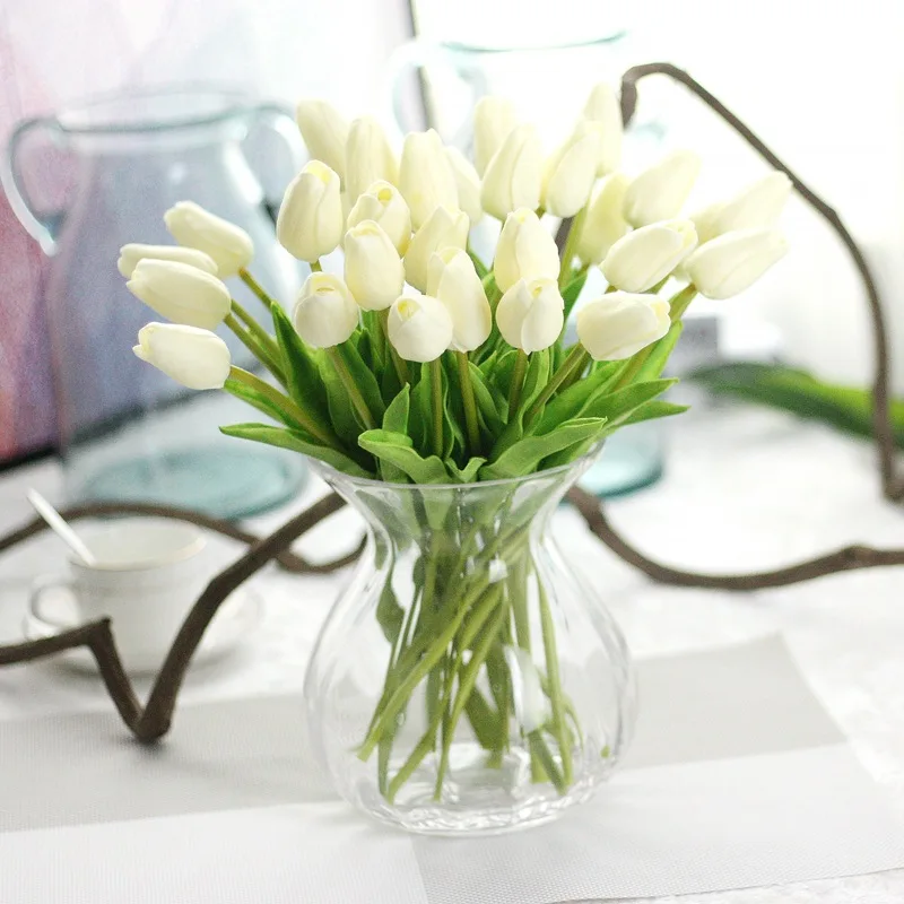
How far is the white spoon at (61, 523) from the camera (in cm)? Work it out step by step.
Opposite edges: (28, 490), (93, 565)
Real size parallel to the image plane: about 5.0 cm
Size in the image = sqrt((93 - 28)^2 + (565 - 490)^2) = 99 px
Focal length: about 2530 px
Depth = focal length * real size / size in the image = 2530 * 5.0 / 99 = 127.8 cm
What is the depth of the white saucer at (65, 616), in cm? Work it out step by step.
Opposite edges: (22, 619), (251, 631)
Real size parallel to the image plane: about 11.6 cm
Size in the image = sqrt((251 - 22)^2 + (631 - 619)^2) = 229 px
Depth = focal length * real size / size in the image = 2530 * 11.6 / 229 = 128.2 cm
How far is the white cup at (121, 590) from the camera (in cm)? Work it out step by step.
Opposite edges: (198, 530), (127, 670)
Real size parallel to the image plane: about 7.8 cm
Size in the image = sqrt((198 - 127)^2 + (670 - 530)^2) = 157 px
Depth = focal length * real size / size in the image = 2530 * 7.8 / 157 = 125.7 cm
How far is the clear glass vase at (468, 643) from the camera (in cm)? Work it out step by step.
Opposite edges: (468, 484), (468, 833)
Real size parallel to the image plane: about 14.9 cm
Size in the image = 833 - 484 = 349 px
Depth = focal length * real size / size in the image = 2530 * 14.9 / 349 = 108.0 cm
